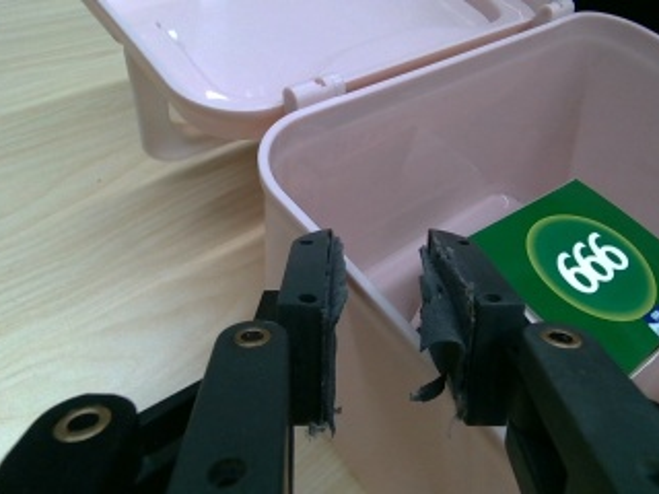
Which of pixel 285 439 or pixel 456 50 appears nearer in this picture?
pixel 285 439

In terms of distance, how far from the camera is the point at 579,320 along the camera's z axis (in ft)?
0.527

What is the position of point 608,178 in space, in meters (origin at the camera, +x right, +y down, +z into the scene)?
(0.163, -0.040, 0.255)

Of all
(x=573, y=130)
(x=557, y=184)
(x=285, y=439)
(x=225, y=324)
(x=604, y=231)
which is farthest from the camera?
(x=557, y=184)

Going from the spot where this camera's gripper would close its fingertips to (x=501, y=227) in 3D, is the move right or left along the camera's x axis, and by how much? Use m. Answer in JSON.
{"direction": "right", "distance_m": 0.058}

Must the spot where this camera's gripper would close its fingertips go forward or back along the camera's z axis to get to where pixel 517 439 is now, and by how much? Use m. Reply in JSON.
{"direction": "back", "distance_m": 0.042}

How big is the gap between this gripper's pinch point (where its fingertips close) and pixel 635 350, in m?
0.112

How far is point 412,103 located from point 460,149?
60 mm

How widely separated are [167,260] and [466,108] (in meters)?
0.173

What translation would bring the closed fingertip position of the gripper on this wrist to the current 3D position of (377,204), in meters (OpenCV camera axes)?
(0.009, -0.026, 0.093)

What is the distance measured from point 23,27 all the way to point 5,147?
147 mm

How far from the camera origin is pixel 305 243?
0.093m

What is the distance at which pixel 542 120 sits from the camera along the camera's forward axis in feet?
0.820

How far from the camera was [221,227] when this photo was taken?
265 millimetres

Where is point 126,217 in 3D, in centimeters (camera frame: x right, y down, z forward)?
(-11.7, -1.7, 26.1)

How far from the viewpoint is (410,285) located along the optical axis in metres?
0.251

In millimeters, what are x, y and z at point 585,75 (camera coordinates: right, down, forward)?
(137, -92, 232)

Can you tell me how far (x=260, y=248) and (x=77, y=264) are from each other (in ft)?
0.316

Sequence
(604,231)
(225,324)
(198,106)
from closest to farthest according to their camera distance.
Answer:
(198,106), (604,231), (225,324)

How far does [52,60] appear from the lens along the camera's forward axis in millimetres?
340

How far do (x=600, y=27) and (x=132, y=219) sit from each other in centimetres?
26.9

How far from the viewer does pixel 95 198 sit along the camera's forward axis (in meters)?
0.266

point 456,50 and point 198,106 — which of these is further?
point 456,50

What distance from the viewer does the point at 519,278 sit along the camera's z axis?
0.553ft

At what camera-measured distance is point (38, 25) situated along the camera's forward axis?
1.203 ft

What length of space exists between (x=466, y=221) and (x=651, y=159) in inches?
4.06
